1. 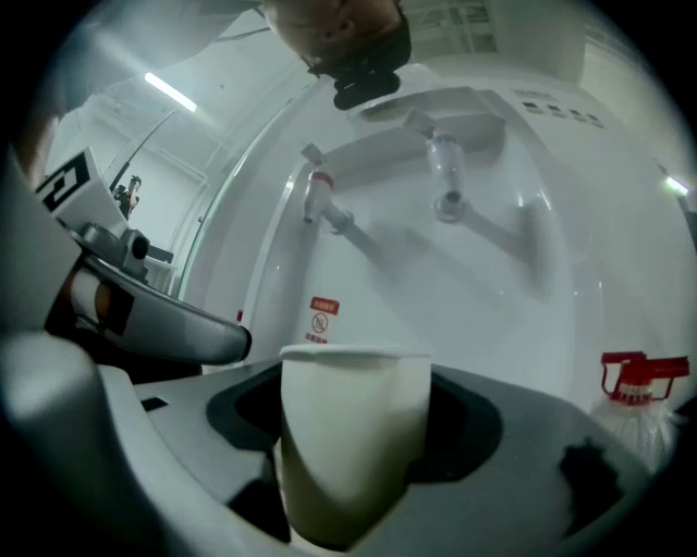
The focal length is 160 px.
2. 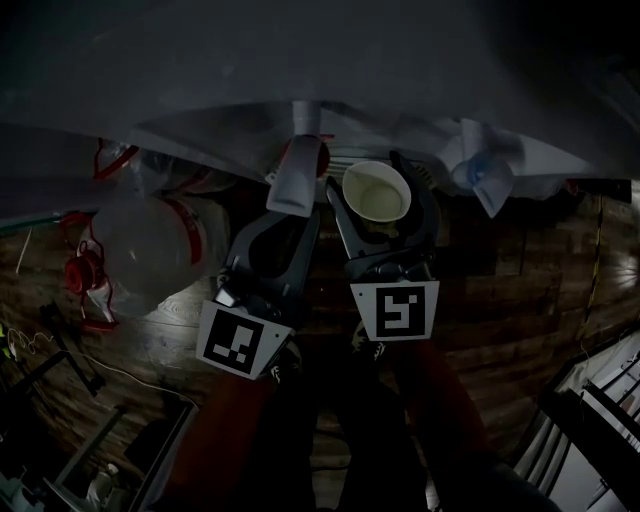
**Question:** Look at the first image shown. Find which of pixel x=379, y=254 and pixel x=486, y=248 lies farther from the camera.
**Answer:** pixel x=379, y=254

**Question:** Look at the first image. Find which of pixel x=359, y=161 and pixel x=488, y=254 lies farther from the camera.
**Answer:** pixel x=359, y=161

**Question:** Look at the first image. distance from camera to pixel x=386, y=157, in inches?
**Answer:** 6.4

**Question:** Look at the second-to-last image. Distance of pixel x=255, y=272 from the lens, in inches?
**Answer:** 6.6

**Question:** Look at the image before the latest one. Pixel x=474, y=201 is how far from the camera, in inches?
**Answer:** 4.2

